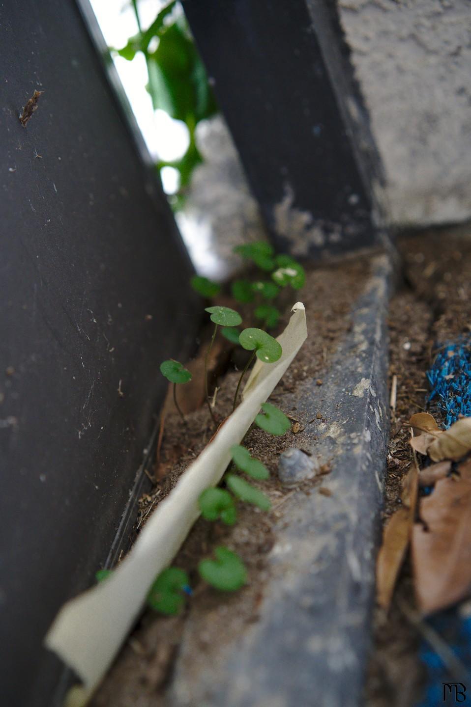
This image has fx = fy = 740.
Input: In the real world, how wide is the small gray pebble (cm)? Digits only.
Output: 1.2
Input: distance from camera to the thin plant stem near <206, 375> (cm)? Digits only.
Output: 25.9
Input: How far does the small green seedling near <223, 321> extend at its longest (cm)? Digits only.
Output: 3.8
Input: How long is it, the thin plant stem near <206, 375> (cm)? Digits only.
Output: 3.5
